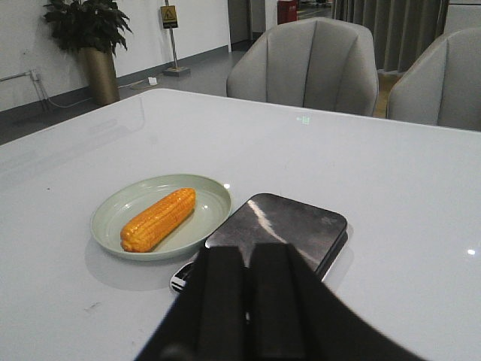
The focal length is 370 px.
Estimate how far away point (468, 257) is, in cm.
43.9
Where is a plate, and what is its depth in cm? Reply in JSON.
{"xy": [124, 204], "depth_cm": 57.4}
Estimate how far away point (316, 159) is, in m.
0.685
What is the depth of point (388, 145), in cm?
71.9
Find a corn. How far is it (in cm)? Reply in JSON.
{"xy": [151, 226], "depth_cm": 47.0}
